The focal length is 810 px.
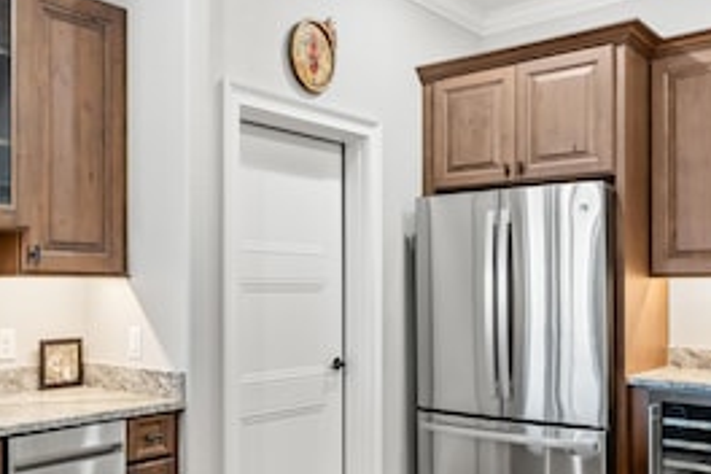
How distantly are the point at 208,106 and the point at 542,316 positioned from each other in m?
1.84

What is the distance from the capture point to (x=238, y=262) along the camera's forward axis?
3302 mm

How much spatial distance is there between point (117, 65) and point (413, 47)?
1.85m

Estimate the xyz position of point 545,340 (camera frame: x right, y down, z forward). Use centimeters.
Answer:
(85, 49, 390)

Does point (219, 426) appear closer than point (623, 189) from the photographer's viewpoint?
Yes

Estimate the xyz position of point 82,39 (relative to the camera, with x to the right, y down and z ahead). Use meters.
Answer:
(-1.07, -0.77, 3.07)

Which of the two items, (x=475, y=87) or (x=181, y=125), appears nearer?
(x=181, y=125)

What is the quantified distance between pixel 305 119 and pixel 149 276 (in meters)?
1.07

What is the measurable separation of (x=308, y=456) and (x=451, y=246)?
1.25m

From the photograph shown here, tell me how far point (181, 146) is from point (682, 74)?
250cm

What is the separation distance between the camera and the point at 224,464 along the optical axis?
314 centimetres

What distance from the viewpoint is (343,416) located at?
410cm

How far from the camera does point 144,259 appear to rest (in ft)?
10.3

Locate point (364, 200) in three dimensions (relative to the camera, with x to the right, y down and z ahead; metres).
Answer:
(0.02, -0.18, 4.13)

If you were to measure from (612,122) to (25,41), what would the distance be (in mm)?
2631

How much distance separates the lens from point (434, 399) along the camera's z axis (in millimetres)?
4182

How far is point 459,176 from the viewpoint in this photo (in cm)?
442

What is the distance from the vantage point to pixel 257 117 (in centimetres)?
350

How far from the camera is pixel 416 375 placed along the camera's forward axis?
4336 millimetres

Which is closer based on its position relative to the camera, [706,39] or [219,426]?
[219,426]

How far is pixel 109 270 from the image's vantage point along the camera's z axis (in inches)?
122
